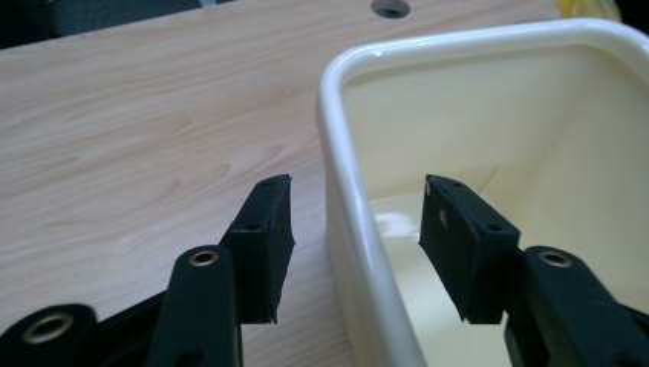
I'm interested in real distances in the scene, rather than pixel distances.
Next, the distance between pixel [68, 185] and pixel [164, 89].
About 12.3 cm
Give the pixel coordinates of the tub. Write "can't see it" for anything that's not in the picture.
[391, 222]
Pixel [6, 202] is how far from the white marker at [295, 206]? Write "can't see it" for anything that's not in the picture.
can't see it
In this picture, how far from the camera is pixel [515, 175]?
About 23.3 cm
